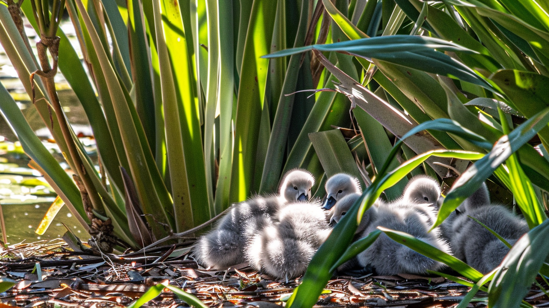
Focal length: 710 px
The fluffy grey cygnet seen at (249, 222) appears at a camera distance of 123 cm.
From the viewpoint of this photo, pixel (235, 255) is 120 cm away.
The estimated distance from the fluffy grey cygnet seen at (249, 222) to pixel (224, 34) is 41 cm.
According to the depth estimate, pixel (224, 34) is 143 cm from the camera.
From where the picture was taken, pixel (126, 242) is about 135 cm away.
